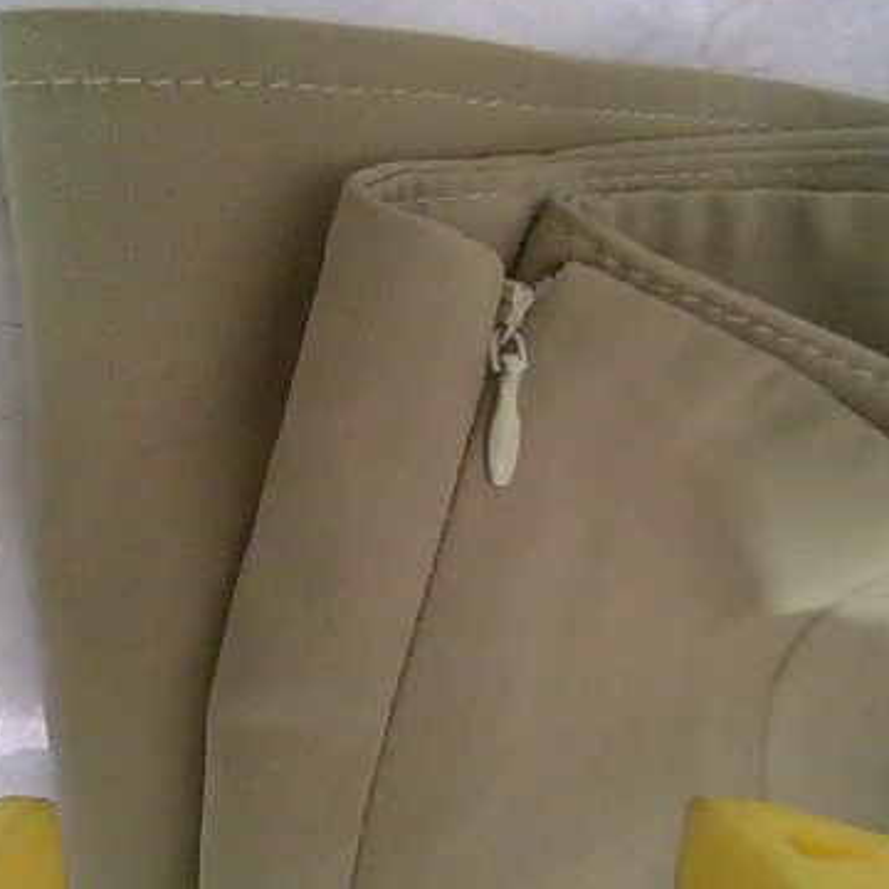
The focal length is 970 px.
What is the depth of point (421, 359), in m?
0.111
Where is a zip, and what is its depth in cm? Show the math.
Pixel: (507, 354)
Opposite edges: (489, 480), (526, 284)
Apparent span = √((526 − 489)² + (480 − 284)²) = 199 px
Physical span ≈ 2.5 cm
Depth = focal length × physical span ÷ apparent span = 970 × 2.5 ÷ 199 = 12.2 cm
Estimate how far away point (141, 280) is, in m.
0.113
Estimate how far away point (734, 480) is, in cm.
13.6
